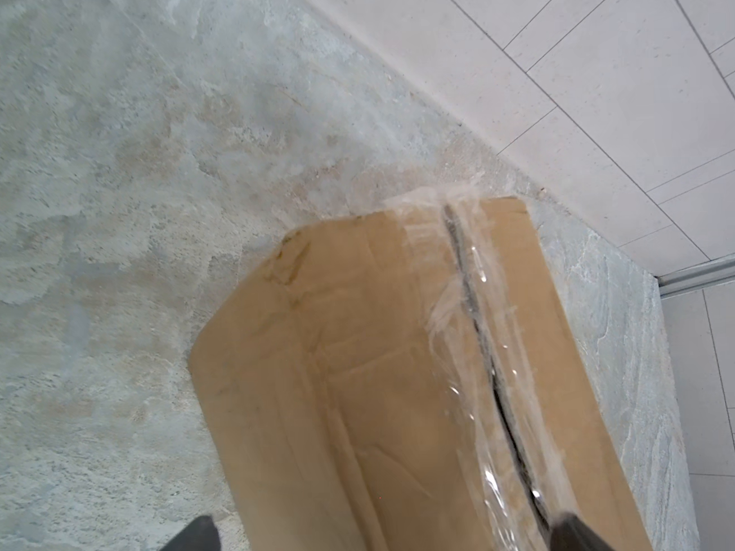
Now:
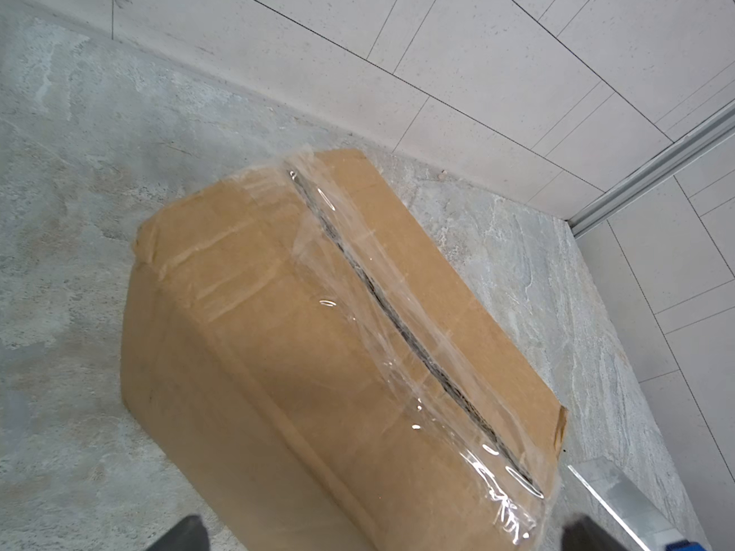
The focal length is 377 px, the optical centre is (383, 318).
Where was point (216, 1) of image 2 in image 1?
out of view
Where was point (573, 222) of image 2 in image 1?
[663, 281]
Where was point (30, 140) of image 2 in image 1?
[153, 50]
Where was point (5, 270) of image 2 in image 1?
[100, 179]
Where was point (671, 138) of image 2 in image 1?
out of view
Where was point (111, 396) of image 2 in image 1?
[169, 337]
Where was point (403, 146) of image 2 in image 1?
[509, 152]
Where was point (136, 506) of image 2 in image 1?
[167, 459]
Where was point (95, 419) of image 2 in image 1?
[149, 358]
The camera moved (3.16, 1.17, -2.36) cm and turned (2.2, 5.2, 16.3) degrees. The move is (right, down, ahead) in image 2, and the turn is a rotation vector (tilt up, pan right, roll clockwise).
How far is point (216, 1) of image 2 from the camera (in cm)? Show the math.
Same point in image 1: out of view, so can't triangulate
Estimated depth ≈ 35.6 cm
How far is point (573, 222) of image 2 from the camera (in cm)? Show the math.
Same point in image 1: (663, 281)
Lens distortion: small
Without the rotation = (663, 281) rotated by (-2.2, -5.2, -16.3) degrees = (594, 230)
Disparity in x = 594 - 573 = 21 px
Pixels from centre = 594 - 383 = 211 px
Depth = (focal length · move right - pixels from centre · move ahead) / disparity = (377 · 3.16 - 211 · (-2.36)) / 21 = (1191.32 - (-497.96)) / 21 = 1689.28 / 21 = 80.4 cm
